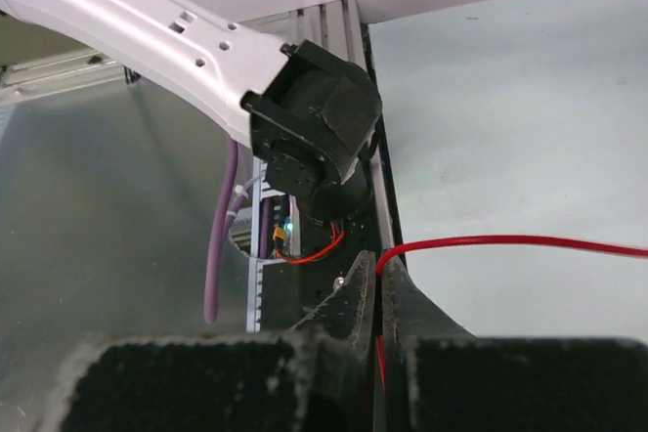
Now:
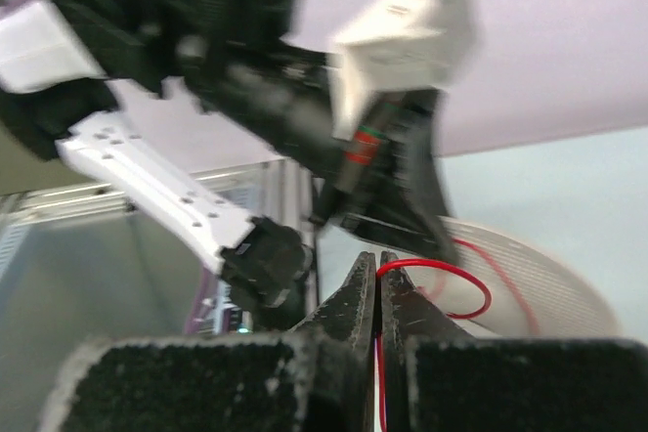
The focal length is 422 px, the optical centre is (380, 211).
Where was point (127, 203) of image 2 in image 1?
[127, 72]
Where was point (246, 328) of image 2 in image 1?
[294, 224]
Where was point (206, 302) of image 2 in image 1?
[239, 190]
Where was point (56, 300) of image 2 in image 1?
[55, 192]
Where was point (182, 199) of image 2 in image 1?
[182, 13]
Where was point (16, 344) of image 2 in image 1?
[14, 246]
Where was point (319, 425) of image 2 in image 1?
on the gripper
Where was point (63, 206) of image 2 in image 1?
[53, 80]
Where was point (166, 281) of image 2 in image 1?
[187, 164]
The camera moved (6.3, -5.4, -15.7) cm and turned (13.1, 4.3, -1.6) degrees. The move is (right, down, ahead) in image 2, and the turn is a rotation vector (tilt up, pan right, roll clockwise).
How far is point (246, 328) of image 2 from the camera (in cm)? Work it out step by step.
In image 1: (294, 224)
Lens distortion: small
Corrected for the turn = (294, 224) rotated by (-13.1, -4.3, 1.6) degrees = (255, 321)
Disparity in x = 255 − 246 = 9 px, too small to triangulate
Estimated depth ≈ 52.3 cm
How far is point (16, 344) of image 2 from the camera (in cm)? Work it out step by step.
In image 1: (14, 246)
Lens distortion: small
Corrected for the turn = (14, 246) rotated by (-13.1, -4.3, 1.6) degrees = (-67, 341)
Disparity in x = -67 − 16 = -83 px
Pixels from centre = -67 − 380 = -447 px
Depth = (focal length × move right − pixels from centre × move ahead) / disparity = (422 × 6.3 − (-447) × (-15.7)) / (-83) = (2658.6 − 7017.9) / (-83) = -4359.3 / (-83) = 52.5 cm
